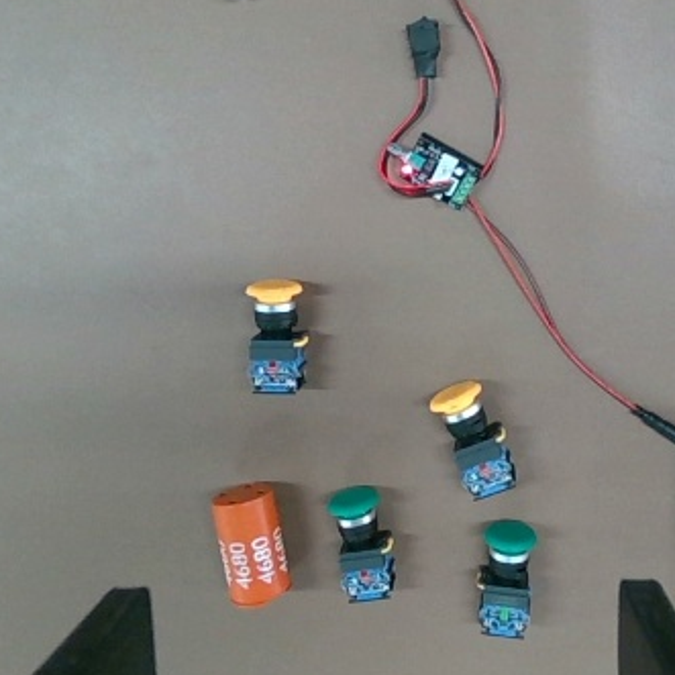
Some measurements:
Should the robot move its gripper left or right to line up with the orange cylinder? left
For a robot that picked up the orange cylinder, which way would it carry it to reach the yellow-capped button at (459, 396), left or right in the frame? right
